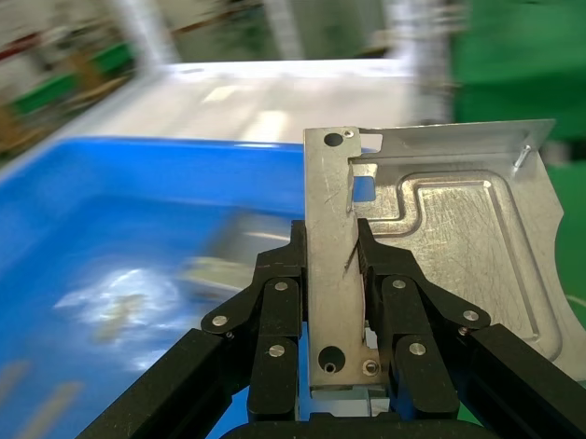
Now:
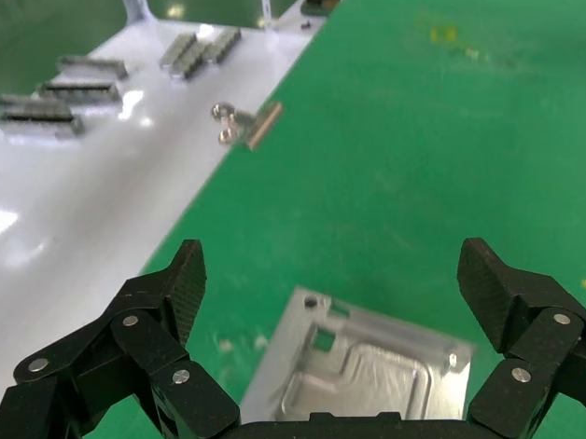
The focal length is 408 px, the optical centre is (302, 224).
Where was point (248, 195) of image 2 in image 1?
out of view
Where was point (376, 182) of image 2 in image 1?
out of view
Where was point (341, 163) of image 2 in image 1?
out of view
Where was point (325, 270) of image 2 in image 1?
out of view
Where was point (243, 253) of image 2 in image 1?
out of view
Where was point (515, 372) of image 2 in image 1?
on the gripper
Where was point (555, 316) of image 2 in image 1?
on the gripper
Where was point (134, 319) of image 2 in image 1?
on the gripper
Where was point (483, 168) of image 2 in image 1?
out of view
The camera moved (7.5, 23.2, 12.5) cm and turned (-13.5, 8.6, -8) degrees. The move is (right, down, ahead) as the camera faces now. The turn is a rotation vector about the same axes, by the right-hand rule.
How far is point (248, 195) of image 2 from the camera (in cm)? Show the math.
Match in image 1: out of view, so can't triangulate
Depth ~ 34.3 cm
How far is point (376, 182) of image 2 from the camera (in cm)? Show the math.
Match in image 1: out of view, so can't triangulate
Depth ~ 34.6 cm
